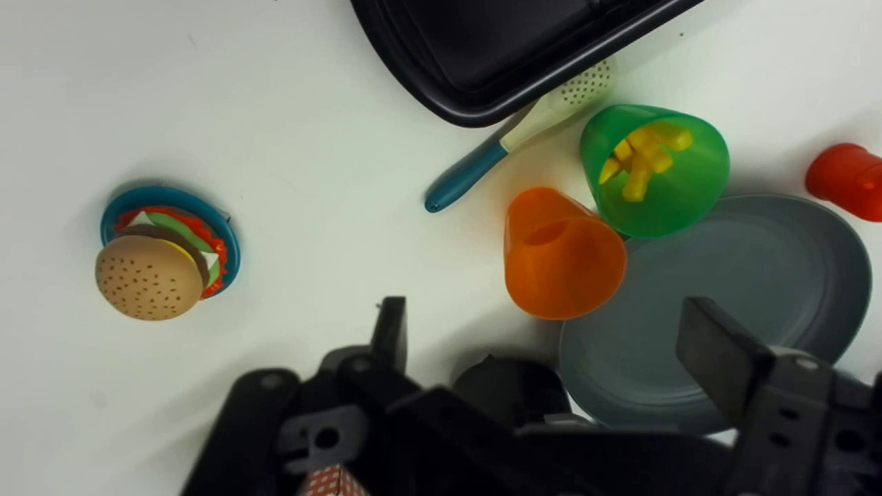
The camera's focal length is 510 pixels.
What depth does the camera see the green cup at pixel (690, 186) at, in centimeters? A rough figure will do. I'd say 32 cm.
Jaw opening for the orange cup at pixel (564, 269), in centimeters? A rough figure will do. My estimate is 8 cm.
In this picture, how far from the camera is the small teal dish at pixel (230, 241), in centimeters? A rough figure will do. 38 cm from the camera.
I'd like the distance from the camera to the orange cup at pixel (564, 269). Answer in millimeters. 377 mm.
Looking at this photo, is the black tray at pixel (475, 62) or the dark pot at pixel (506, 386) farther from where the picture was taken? The dark pot sits farther back.
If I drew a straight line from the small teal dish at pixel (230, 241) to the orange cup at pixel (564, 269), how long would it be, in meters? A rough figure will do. Best guess: 0.25 m.
